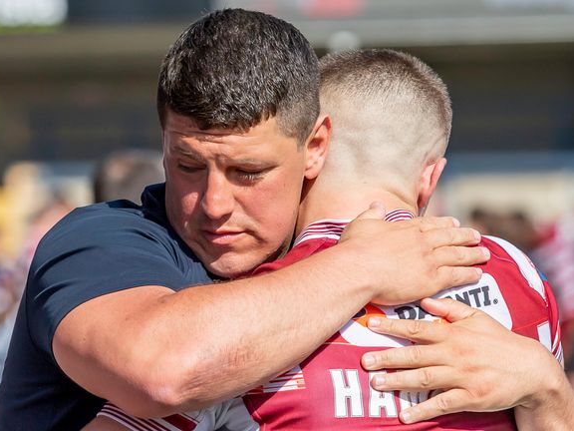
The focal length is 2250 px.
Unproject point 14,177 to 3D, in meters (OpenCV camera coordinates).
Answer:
(-4.03, -0.57, 33.35)

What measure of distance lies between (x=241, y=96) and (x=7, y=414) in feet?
2.85

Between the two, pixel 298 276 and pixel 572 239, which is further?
pixel 572 239

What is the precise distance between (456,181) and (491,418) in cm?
2707

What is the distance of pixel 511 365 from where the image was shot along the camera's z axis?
4.48 m

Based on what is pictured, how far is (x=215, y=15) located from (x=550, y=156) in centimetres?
3283

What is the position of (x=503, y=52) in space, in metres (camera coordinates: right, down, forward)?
(3.95, -2.97, 41.03)

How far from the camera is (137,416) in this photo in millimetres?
4058

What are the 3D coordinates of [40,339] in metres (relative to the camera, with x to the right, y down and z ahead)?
(-0.47, 0.24, 4.29)

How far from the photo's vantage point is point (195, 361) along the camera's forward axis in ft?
12.7

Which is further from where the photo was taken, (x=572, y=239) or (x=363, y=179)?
(x=572, y=239)

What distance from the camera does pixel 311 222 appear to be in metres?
4.79

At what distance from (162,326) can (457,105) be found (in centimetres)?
3822

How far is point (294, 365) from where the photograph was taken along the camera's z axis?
4.13 meters

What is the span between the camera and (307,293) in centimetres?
411

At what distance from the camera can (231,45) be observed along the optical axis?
4404 millimetres

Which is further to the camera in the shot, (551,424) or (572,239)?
(572,239)

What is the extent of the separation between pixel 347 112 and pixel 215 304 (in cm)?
101

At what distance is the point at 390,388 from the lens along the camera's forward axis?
14.0ft

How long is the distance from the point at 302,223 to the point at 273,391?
2.32 ft

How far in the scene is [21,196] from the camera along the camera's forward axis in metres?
31.5
